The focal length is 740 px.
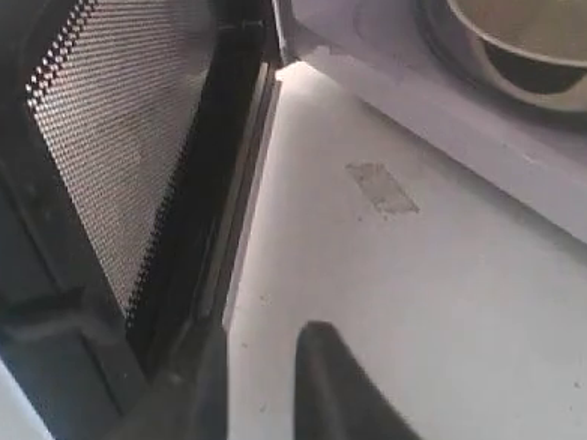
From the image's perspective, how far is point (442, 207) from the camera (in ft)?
1.337

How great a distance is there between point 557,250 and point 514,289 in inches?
1.30

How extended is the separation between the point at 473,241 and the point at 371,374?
95 mm

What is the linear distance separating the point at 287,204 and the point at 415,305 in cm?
10.0

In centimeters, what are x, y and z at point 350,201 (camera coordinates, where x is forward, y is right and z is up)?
(42.1, 3.2, 1.0)

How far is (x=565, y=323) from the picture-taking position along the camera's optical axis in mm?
349

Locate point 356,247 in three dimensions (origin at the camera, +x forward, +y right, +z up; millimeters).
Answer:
(396, 33, -14)

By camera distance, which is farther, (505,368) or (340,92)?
(340,92)

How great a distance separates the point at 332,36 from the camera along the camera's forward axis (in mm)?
439

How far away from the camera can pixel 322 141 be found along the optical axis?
46.0 centimetres

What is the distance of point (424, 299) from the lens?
36.8 centimetres

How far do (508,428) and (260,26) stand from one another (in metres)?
0.259

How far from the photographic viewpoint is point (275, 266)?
0.394 metres

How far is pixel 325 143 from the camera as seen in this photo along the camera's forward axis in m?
0.459

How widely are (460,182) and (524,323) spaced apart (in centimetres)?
9.6

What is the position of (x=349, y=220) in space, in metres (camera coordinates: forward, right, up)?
(0.411, 0.031, 0.000)

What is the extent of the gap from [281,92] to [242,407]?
237 millimetres

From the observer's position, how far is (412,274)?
37.9cm

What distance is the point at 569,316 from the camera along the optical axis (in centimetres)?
35.1
